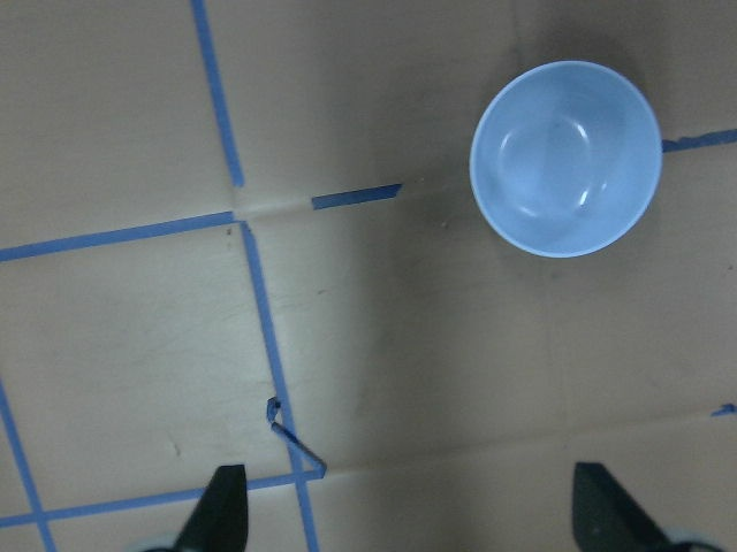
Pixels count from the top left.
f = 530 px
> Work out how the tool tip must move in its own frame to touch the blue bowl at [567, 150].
right: 143 mm, up: 131 mm, forward: 277 mm
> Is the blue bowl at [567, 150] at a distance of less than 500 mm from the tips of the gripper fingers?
yep
